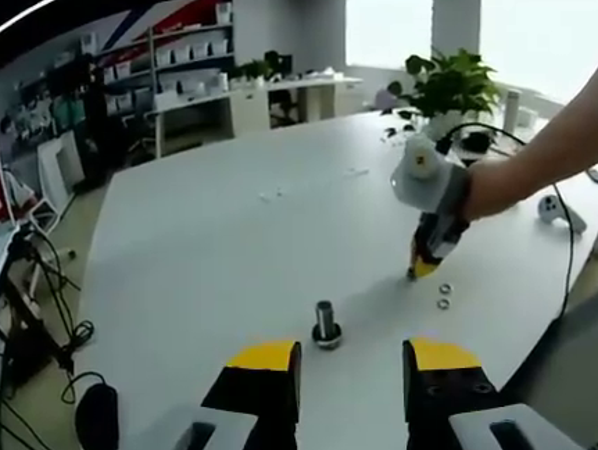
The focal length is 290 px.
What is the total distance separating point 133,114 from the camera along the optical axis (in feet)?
14.696

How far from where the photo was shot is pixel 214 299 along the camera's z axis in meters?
0.422

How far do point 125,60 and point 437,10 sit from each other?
530.8cm

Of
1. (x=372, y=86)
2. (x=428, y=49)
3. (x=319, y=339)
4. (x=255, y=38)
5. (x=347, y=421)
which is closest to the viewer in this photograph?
(x=347, y=421)

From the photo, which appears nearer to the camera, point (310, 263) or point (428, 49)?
point (310, 263)

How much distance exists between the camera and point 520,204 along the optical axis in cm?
54.6

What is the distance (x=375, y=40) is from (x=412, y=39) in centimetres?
71.2

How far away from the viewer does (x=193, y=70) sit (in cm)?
478.5

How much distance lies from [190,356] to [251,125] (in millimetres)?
2999

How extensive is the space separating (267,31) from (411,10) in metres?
3.252

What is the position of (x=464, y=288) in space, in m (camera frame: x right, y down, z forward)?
(0.238, 0.096, 0.376)

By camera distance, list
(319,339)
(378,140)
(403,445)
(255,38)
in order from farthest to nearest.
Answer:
(255,38) > (378,140) > (319,339) > (403,445)

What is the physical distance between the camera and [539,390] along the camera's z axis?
215 millimetres

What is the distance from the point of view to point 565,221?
0.466 meters

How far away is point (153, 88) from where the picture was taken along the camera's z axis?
454.4 centimetres

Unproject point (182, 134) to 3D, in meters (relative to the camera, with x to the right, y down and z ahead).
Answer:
(-1.974, -1.455, 4.460)

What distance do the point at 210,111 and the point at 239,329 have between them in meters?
5.145

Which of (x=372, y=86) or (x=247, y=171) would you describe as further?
(x=372, y=86)

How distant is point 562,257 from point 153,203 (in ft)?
3.122

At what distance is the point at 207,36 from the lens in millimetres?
4647

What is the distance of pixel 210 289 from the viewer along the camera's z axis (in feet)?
1.439

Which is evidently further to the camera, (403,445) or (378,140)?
(378,140)

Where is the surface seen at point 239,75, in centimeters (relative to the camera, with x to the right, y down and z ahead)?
(-79.5, -181.0, 326.5)
